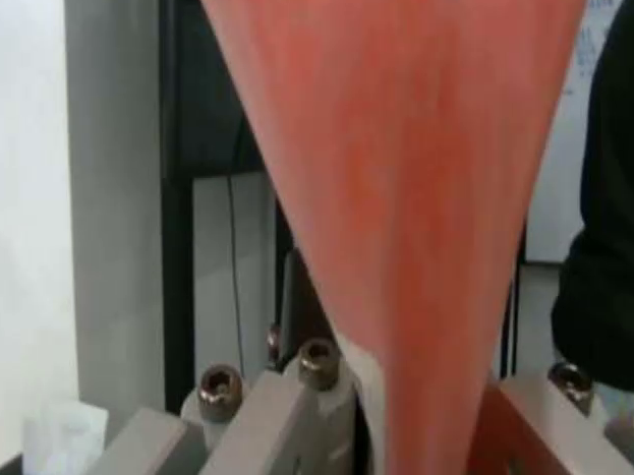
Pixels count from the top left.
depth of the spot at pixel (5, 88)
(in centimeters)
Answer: about 73.4 cm
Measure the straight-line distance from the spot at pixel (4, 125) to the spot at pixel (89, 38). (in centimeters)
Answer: about 16.3 cm
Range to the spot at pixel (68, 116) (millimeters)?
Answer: about 705 mm
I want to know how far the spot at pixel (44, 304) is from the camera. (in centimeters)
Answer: about 74.9 cm
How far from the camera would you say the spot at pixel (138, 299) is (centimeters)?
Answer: about 85.6 cm
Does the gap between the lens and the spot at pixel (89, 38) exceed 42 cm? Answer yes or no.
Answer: yes
